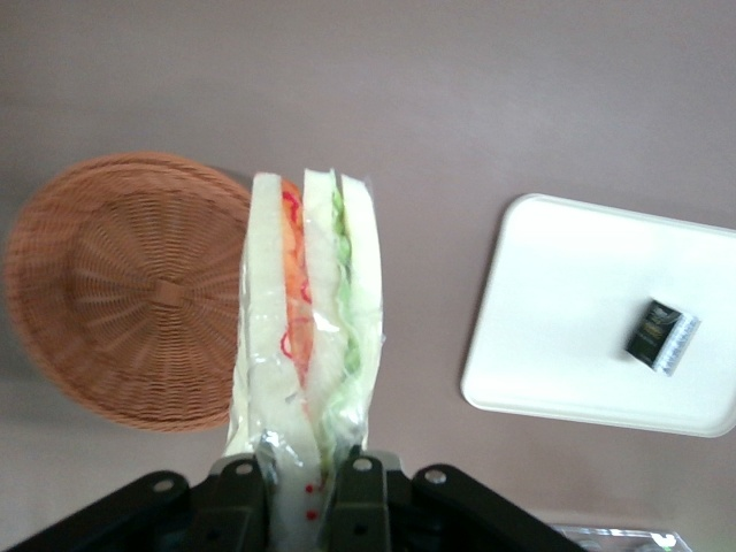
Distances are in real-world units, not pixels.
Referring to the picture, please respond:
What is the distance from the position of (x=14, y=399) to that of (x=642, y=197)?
76.1cm

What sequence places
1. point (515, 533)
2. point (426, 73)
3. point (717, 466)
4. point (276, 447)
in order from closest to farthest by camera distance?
1. point (515, 533)
2. point (276, 447)
3. point (426, 73)
4. point (717, 466)

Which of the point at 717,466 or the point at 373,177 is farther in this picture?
the point at 717,466

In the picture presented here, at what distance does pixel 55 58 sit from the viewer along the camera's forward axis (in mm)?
427

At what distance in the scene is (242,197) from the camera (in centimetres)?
41.7

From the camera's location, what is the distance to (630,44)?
0.45 metres

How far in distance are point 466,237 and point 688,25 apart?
0.30 m

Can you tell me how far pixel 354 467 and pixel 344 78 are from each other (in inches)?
16.43

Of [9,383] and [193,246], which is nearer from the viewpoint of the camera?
[193,246]

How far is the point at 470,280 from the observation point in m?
0.51

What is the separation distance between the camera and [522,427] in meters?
0.57

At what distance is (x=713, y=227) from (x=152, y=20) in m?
0.64

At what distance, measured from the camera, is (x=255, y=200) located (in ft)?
0.48

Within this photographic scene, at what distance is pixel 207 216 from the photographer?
1.511 ft

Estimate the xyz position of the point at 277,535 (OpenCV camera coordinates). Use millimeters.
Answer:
(-23, 63, 111)

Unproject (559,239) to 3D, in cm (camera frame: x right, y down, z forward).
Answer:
(21.3, -4.8, 50.5)

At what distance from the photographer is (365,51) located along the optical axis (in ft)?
1.45

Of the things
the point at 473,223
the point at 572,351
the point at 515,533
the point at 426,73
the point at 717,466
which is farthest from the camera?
the point at 717,466

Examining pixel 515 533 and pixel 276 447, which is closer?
pixel 515 533

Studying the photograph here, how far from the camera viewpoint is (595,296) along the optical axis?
52.6cm

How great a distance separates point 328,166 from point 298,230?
344 millimetres

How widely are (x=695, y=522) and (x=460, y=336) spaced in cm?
45.5

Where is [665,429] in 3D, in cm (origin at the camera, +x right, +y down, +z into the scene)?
(38.7, 19.4, 58.4)
